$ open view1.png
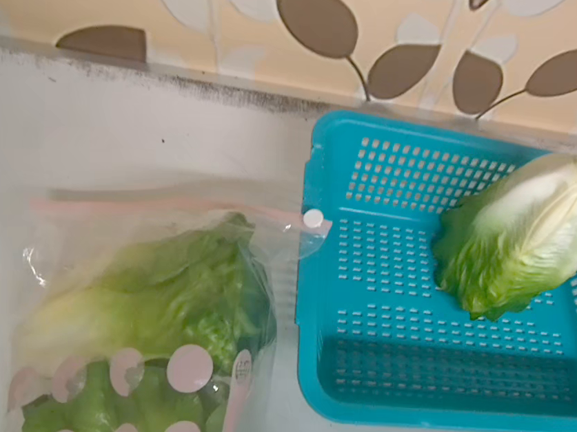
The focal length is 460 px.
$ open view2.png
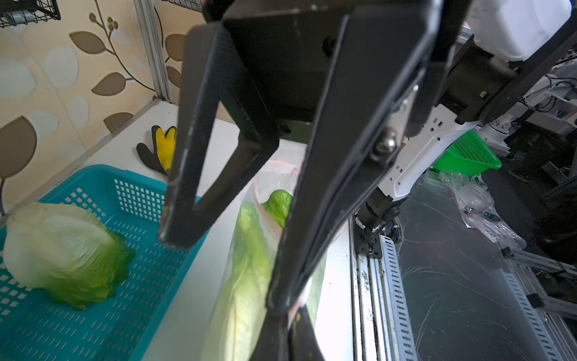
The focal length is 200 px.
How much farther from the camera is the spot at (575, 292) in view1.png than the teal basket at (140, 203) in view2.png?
0.062m
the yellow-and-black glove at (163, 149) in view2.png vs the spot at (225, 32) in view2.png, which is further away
the yellow-and-black glove at (163, 149) in view2.png
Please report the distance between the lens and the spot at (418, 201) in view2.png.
0.689m
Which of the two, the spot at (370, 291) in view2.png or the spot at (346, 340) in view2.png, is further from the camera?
the spot at (370, 291) in view2.png
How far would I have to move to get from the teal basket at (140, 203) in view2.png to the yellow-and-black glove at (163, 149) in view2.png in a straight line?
0.175m
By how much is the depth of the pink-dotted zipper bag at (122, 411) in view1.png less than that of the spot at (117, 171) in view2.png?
0.108m
